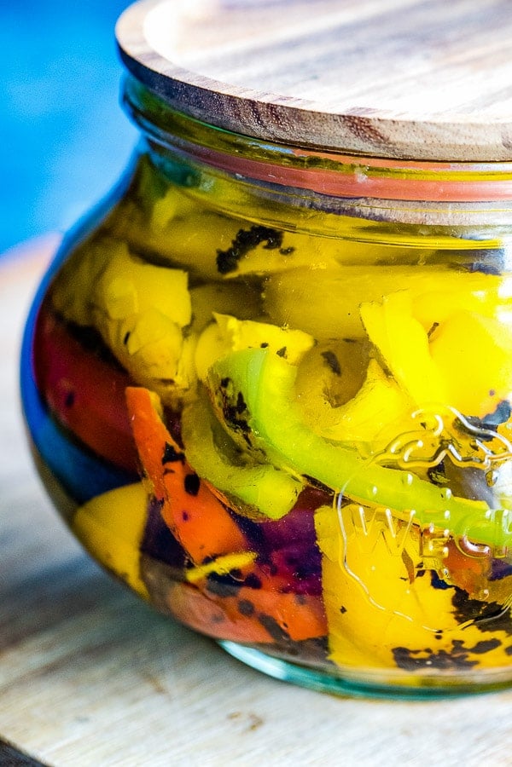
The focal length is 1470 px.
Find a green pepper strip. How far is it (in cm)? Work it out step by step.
Pixel: (232, 475)
Edge pixels: (182, 419), (287, 513)
Size in the image = √((287 - 182)² + (513 - 419)²) = 141 px
Actual size ≈ 1.9 cm
Distance from the camera = focal length · actual size / size in the image = 1470 · 1.9 / 141 = 19.8 cm
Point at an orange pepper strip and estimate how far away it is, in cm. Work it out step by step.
Pixel: (179, 485)
Edge pixels: (126, 389), (218, 555)
Size in the image = √((218 - 126)² + (555 - 389)²) = 190 px
Actual size ≈ 2.7 cm
Distance from the camera = focal length · actual size / size in the image = 1470 · 2.7 / 190 = 20.9 cm
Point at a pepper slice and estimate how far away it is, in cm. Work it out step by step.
Pixel: (328, 458)
Edge pixels: (210, 377), (509, 543)
Size in the image = √((509 - 210)² + (543 - 377)²) = 342 px
Actual size ≈ 4.6 cm
Distance from the camera = focal length · actual size / size in the image = 1470 · 4.6 / 342 = 19.8 cm
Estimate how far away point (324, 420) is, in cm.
19.8
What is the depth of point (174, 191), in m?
0.22
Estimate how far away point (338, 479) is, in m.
0.20
